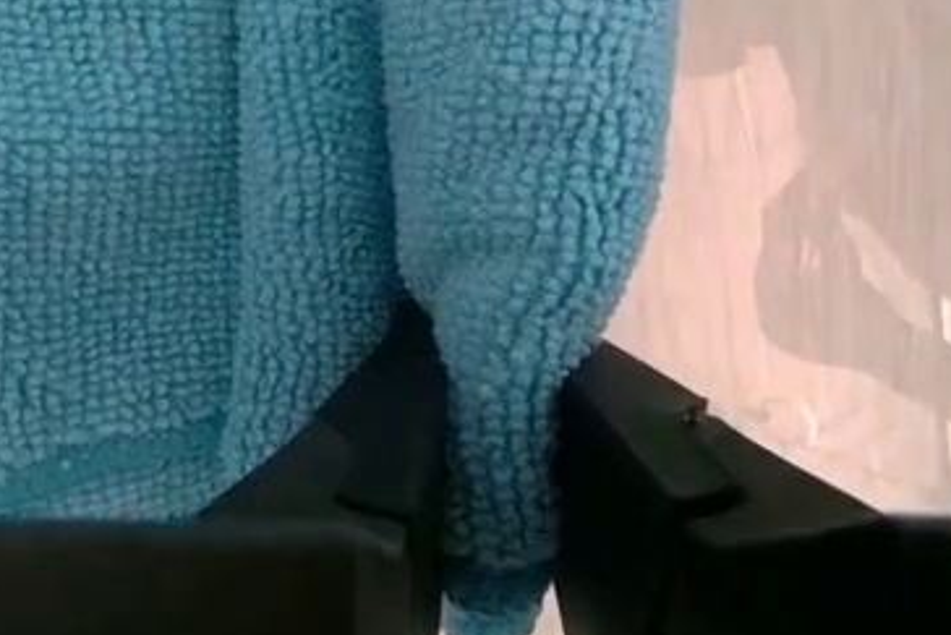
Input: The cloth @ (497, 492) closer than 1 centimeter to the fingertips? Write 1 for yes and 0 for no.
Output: 0
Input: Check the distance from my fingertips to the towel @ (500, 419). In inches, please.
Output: That's about 1.1 inches.
